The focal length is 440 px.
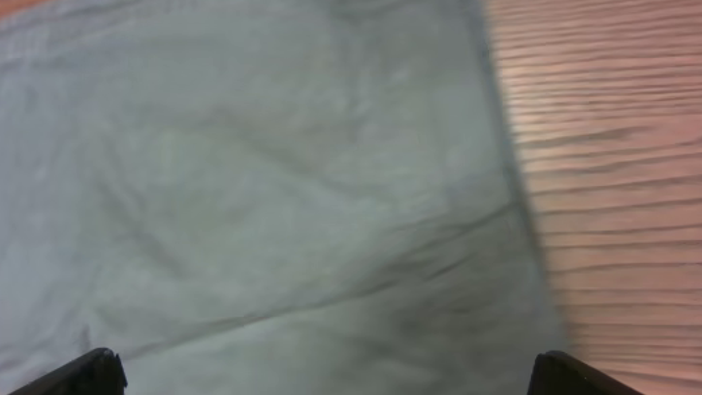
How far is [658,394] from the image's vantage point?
219mm

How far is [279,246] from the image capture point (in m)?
0.265

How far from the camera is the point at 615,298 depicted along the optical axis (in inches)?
8.82

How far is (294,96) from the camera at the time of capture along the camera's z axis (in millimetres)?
265

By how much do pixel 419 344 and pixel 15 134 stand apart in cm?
32.6

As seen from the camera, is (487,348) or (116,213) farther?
(116,213)

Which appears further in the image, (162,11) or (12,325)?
(12,325)

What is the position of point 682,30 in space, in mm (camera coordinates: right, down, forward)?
(159, -80, 221)

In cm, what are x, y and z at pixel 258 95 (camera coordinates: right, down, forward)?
(-5.8, -6.3, 27.0)

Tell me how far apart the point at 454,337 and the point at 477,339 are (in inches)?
0.47

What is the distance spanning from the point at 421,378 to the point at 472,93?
16.0 centimetres

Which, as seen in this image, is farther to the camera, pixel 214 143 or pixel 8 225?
pixel 8 225

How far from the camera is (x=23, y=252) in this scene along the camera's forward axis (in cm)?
31.0

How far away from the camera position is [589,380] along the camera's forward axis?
0.077m

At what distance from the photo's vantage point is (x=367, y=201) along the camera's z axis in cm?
25.3

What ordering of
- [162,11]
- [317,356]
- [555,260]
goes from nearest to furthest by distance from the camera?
[555,260] → [317,356] → [162,11]

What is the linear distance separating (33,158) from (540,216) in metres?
0.345

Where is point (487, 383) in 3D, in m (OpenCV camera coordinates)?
(0.073, 0.101, 0.237)

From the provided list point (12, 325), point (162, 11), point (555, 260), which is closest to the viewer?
point (555, 260)

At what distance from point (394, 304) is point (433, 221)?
5.2 cm

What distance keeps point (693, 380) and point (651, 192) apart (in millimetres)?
93

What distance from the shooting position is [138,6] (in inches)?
11.47

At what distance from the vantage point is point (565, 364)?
0.084 m
